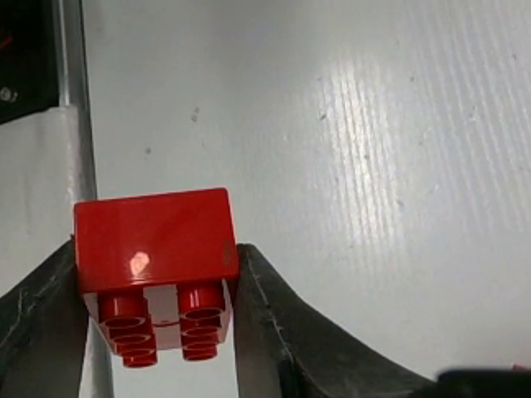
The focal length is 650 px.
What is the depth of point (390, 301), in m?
0.323
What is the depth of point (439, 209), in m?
0.316
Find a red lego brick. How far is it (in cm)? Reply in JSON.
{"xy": [158, 268], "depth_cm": 12.3}
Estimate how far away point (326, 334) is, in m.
0.091
